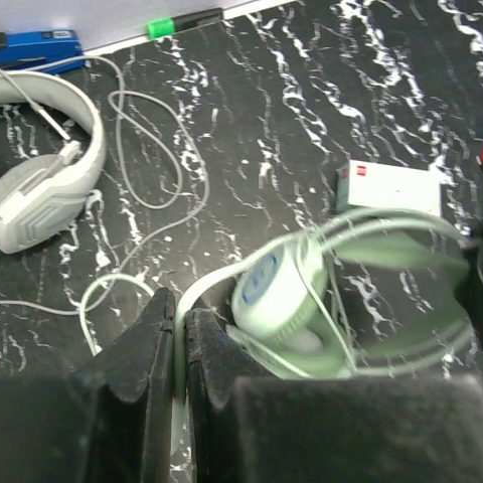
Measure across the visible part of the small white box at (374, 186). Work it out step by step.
Actual size ≈ 12.1 cm
Edges: (337, 185), (440, 190)
Size in pixels = √((440 - 337)² + (190 - 185)²) = 103 px
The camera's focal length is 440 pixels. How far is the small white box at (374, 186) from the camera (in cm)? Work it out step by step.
Depth = focal length · actual size / size in pixels = 440 · 12.1 / 103 = 51.7 cm
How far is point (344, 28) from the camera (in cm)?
58.7
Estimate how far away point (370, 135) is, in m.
0.56
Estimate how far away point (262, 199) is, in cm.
53.4
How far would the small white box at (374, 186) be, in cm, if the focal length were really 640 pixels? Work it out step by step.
Depth = focal length · actual size / size in pixels = 640 · 12.1 / 103 = 75.2 cm
